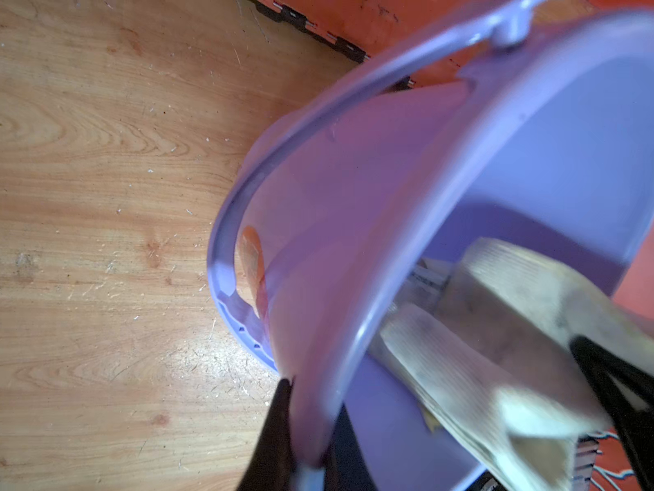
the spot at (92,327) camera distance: 25 centimetres.
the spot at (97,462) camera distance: 27 centimetres.
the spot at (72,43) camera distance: 22 centimetres.
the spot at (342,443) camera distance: 6 centimetres.
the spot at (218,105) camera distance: 27 centimetres.
